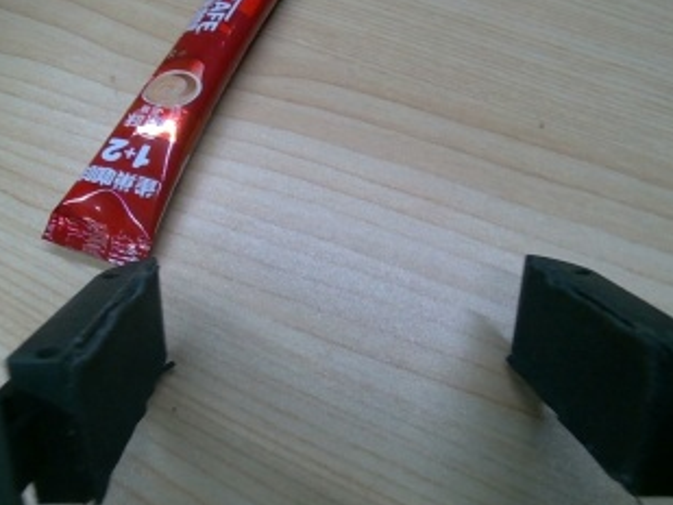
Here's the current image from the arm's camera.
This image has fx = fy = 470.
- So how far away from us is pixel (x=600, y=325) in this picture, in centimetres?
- 7.2 cm
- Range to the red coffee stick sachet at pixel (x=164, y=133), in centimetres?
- 11.6 cm
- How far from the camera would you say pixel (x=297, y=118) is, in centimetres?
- 13.7 cm
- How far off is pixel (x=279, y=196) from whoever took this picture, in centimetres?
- 12.3 cm
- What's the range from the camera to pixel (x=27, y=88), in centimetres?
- 13.6 cm
